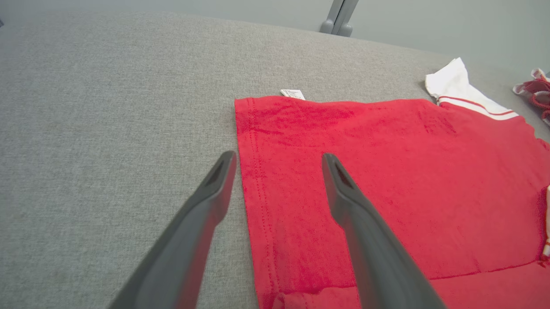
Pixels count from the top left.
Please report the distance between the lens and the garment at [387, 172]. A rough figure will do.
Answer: Its depth is about 8 inches.
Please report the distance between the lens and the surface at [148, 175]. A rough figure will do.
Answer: Its depth is about 7 inches.
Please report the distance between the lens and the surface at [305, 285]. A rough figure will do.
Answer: Its depth is about 6 inches.
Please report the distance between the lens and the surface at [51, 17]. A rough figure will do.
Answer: Its depth is about 10 inches.
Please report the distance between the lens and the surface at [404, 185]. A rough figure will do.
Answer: Its depth is about 8 inches.
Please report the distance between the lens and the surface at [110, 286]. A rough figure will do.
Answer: Its depth is about 5 inches.
